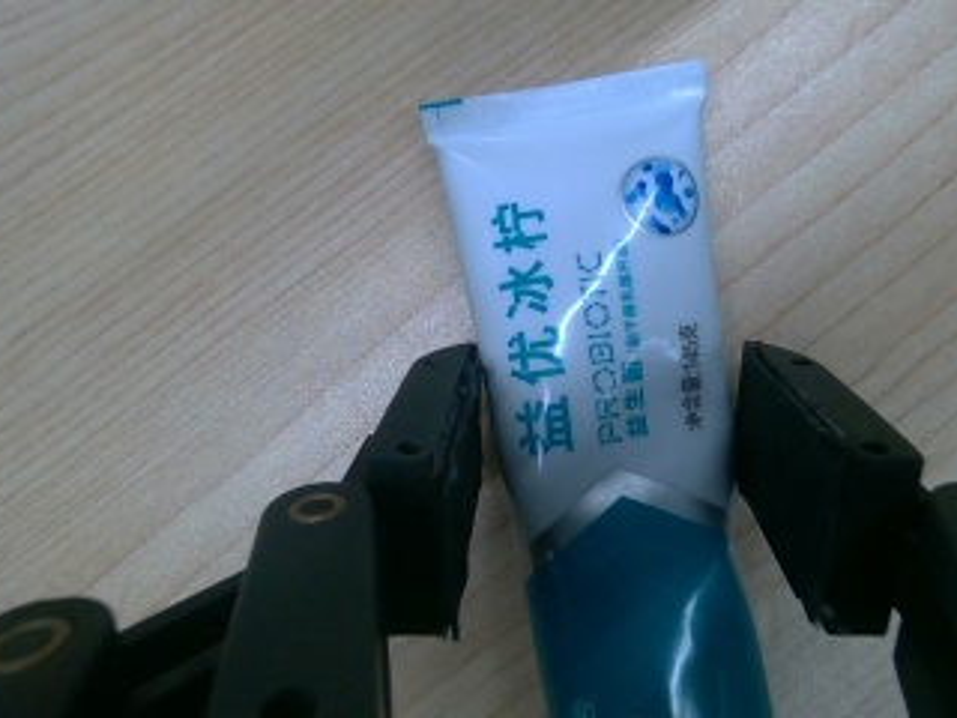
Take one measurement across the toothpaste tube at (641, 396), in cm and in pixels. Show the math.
Physical size ≈ 3.2 cm
Endpoints: (491, 412), (726, 388)
Apparent size = sqrt((726 - 491)^2 + (412 - 388)^2) = 236 px
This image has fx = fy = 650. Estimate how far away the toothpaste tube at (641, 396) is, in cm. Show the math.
Depth = focal length * physical size / apparent size = 650 * 3.2 / 236 = 8.8 cm
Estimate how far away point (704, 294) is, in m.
0.086
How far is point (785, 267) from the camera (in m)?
0.112
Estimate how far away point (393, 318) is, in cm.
11.6
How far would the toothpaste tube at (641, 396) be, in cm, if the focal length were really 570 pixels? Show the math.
Depth = focal length * physical size / apparent size = 570 * 3.2 / 236 = 7.7 cm
